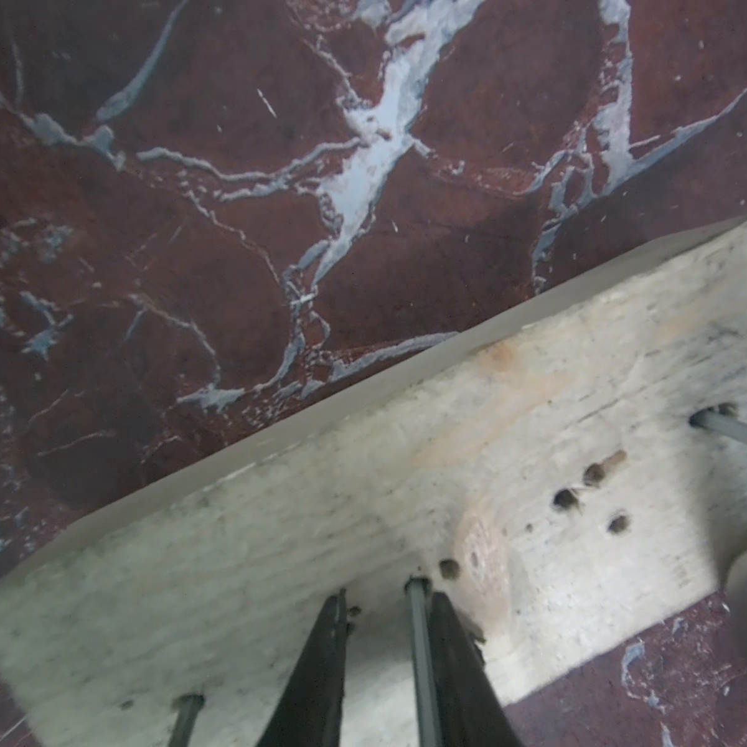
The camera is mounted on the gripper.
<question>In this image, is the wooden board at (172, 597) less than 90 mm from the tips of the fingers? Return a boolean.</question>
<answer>True</answer>
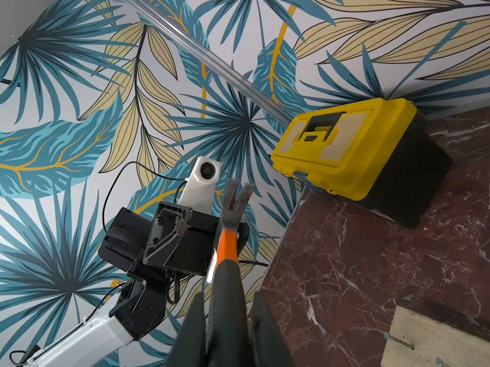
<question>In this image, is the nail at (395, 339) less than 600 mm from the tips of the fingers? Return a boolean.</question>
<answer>True</answer>
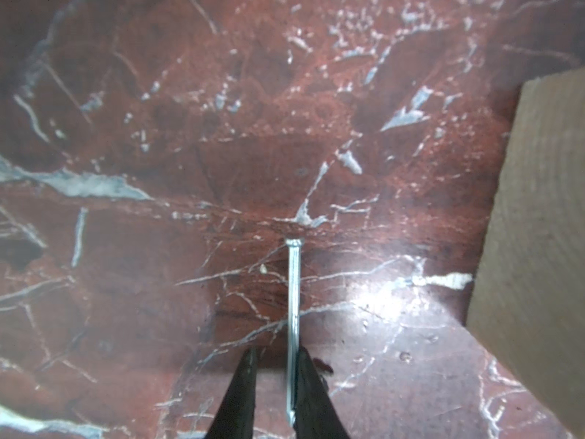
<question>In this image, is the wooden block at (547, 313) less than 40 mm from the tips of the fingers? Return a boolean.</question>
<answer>False</answer>
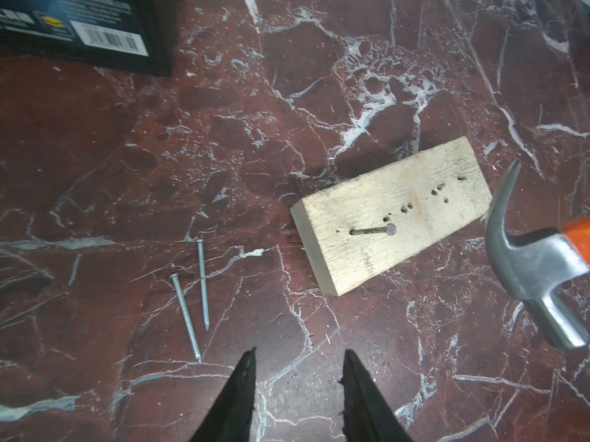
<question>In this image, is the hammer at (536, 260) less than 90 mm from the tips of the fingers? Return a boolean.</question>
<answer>False</answer>
